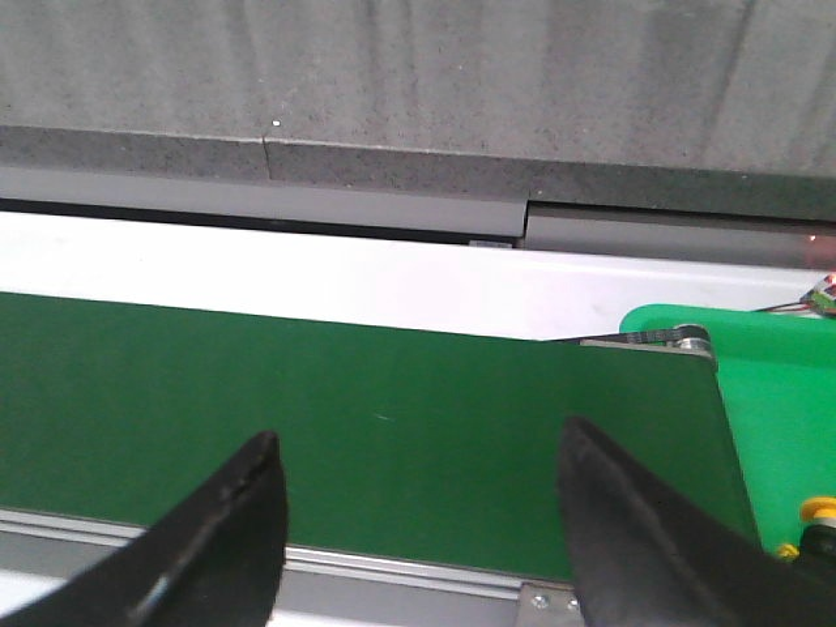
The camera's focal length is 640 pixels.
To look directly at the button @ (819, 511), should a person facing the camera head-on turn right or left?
Left
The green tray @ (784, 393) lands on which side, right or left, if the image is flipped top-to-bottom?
Right
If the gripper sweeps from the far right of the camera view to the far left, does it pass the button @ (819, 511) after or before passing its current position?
Before
